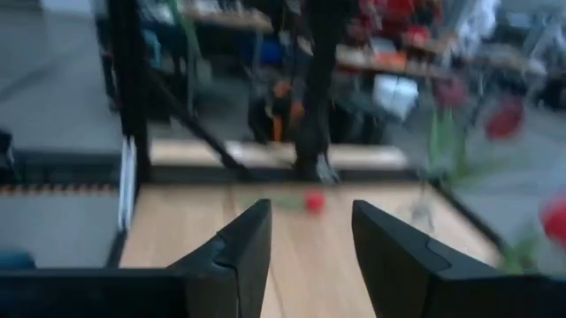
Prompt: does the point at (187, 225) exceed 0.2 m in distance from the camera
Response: Yes.

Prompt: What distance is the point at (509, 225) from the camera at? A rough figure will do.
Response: Estimated at 2.2 m.

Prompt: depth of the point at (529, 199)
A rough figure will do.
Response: That's 2.6 m.

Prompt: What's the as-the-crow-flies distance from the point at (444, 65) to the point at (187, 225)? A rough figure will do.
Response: It comes to 3.8 m.

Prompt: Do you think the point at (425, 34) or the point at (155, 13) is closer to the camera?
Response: The point at (155, 13) sits closer.

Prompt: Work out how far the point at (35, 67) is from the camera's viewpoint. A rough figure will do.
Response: The depth is 3.0 m.

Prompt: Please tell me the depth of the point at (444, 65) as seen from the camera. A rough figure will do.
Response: It's about 3.4 m away.

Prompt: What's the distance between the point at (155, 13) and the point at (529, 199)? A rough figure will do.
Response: ~3.6 m

